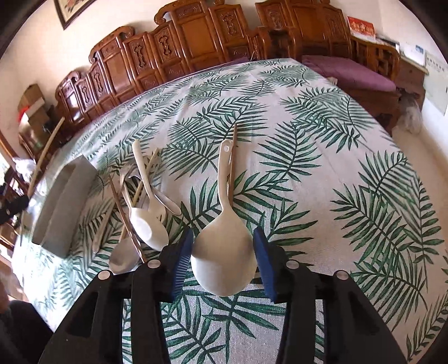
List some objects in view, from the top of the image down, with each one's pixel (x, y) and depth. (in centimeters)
- white plastic spoon: [155, 207]; 19.1 cm
- wooden chopstick: [126, 223]; 18.5 cm
- white plastic spoon: [150, 230]; 15.4 cm

